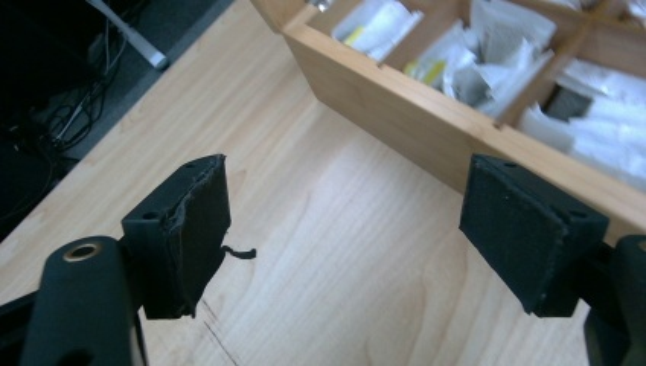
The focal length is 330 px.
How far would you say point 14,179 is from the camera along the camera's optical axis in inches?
46.01

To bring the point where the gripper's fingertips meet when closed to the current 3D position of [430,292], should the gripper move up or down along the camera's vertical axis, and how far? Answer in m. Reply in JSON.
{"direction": "down", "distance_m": 0.069}

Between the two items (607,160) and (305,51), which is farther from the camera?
(305,51)

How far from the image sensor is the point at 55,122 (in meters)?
1.622

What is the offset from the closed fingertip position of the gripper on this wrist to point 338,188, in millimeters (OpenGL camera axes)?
(7, -8, -135)

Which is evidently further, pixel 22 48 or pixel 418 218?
pixel 22 48

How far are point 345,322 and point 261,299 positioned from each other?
0.201ft

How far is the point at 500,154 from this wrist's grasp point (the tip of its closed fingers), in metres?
0.081

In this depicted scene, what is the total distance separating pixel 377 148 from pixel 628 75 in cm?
14.0

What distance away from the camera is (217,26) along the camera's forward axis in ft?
1.226

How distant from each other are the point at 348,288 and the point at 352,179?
77mm

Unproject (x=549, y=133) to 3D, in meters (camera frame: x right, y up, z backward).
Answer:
(0.098, 0.022, -0.141)

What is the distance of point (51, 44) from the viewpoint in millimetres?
1252

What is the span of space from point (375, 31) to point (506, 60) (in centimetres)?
8.9

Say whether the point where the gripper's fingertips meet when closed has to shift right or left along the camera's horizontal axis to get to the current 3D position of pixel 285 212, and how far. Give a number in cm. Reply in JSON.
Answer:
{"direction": "left", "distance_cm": 3.3}

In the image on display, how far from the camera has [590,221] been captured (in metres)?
0.054

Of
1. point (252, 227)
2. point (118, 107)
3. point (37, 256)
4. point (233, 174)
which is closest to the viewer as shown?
point (252, 227)

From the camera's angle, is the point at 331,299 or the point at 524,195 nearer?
the point at 524,195

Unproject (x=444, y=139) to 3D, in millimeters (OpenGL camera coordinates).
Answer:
(63, 23, -172)

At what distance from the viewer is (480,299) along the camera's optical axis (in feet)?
0.610

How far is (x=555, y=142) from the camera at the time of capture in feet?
0.461

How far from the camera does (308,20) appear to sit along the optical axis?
0.215m

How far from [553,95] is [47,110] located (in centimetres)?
219.1

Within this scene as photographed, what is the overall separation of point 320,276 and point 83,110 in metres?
1.848

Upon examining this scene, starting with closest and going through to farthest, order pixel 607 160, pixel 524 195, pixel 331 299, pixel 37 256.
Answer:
1. pixel 524 195
2. pixel 607 160
3. pixel 331 299
4. pixel 37 256

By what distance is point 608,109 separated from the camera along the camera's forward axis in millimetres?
153

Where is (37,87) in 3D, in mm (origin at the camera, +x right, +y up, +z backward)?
(-1273, 427, -1463)
